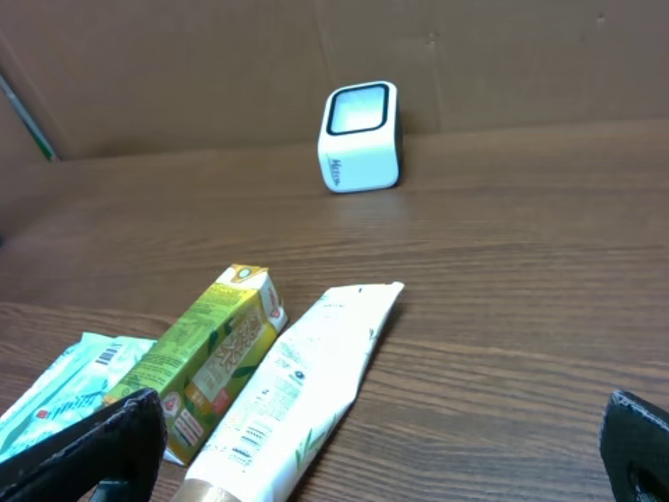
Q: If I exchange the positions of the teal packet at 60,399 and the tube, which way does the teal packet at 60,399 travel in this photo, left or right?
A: Right
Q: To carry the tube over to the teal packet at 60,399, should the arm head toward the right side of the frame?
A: No
